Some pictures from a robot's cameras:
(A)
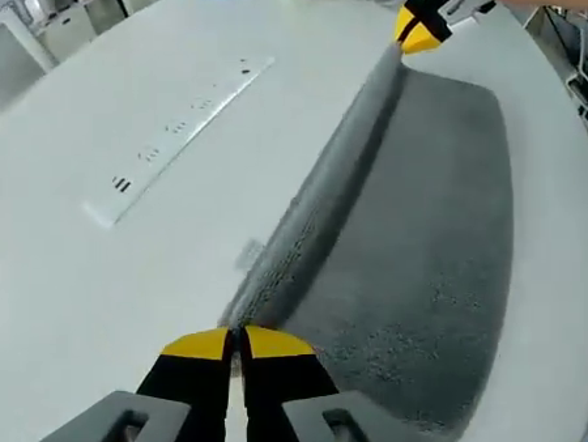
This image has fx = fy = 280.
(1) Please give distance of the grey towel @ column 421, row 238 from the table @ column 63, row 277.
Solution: ~288 mm
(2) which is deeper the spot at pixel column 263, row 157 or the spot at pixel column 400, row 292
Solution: the spot at pixel column 263, row 157
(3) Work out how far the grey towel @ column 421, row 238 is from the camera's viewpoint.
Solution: ~180 mm
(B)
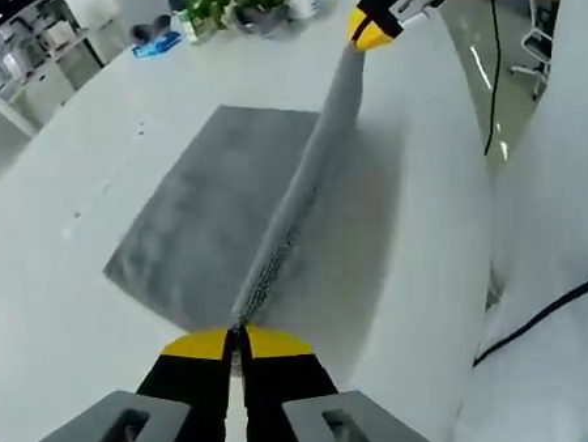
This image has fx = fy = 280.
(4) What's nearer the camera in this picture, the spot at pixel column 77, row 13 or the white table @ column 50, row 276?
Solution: the white table @ column 50, row 276
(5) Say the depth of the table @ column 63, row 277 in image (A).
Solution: ~175 mm
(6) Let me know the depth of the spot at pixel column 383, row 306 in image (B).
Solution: ~253 mm
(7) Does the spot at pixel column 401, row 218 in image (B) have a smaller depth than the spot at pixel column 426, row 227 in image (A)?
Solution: no
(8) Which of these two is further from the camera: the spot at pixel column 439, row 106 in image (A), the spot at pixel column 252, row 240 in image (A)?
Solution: the spot at pixel column 439, row 106 in image (A)
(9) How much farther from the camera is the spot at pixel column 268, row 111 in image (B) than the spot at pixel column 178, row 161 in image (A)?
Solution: 186 mm
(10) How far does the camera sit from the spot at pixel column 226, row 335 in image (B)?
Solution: ~99 mm
